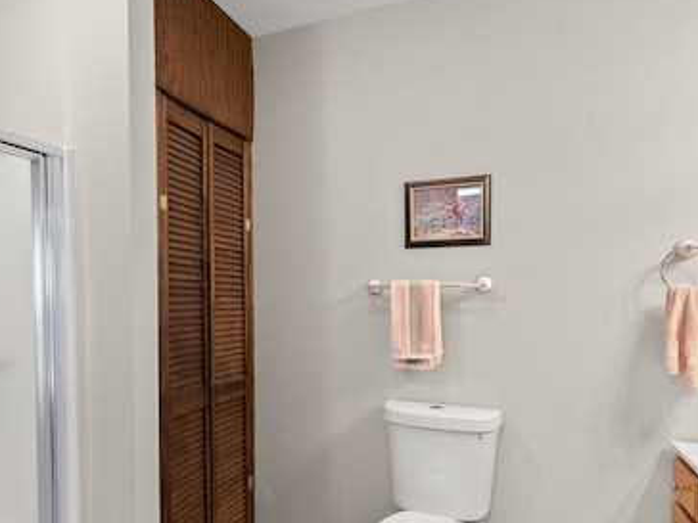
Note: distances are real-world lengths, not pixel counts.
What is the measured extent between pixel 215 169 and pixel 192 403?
0.94 metres

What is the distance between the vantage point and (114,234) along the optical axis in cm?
167

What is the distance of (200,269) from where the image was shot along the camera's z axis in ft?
6.69

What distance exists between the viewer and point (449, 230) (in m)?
2.10

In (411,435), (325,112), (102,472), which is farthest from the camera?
(325,112)

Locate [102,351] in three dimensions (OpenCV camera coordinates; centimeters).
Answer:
(-81, 30, 167)

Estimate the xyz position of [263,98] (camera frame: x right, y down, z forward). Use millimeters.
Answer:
(-394, -730, 2416)

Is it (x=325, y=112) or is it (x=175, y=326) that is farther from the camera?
(x=325, y=112)

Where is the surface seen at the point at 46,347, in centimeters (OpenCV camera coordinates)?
(-100, 28, 166)

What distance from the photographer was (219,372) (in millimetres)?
2130

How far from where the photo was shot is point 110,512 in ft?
5.39

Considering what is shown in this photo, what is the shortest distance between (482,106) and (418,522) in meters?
1.53

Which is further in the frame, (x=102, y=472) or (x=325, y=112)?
(x=325, y=112)

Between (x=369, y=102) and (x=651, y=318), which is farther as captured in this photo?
(x=369, y=102)

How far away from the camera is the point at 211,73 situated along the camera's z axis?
2123mm

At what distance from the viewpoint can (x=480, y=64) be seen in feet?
6.94

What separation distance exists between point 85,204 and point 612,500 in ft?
6.80

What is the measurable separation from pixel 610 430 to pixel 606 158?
3.11 feet

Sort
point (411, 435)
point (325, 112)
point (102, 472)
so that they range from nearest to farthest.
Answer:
point (102, 472) < point (411, 435) < point (325, 112)

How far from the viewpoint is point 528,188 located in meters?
2.03

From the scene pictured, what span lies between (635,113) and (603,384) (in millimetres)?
935

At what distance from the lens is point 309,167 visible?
2.33 metres

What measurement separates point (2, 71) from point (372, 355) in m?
1.75
